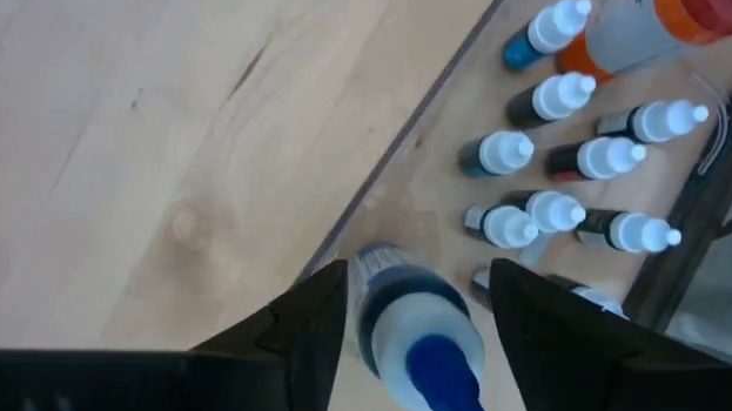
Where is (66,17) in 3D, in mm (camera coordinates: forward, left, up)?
(167, 130, 82)

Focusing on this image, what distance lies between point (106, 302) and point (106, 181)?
0.181 ft

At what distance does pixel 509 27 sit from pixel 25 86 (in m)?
0.225

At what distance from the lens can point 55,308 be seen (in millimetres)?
171

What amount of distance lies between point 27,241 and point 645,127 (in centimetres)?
27.8

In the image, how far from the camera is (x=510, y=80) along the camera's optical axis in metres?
0.192

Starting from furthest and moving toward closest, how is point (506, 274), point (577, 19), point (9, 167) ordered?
point (9, 167) → point (577, 19) → point (506, 274)

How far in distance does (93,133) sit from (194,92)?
0.048 meters

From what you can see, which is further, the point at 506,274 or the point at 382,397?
the point at 382,397

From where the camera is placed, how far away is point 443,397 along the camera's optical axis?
75 millimetres

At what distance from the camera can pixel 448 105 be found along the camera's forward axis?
18.9 centimetres

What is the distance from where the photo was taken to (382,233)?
0.188 metres

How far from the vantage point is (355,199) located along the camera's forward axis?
18.6cm

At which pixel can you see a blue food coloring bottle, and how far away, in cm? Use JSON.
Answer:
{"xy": [411, 335], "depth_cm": 8.8}

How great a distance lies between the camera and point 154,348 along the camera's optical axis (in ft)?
0.581

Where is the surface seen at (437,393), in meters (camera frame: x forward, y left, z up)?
(0.076, -0.015, -0.038)

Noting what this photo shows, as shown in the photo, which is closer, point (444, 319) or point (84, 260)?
point (444, 319)

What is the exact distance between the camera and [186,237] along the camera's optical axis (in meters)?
0.177
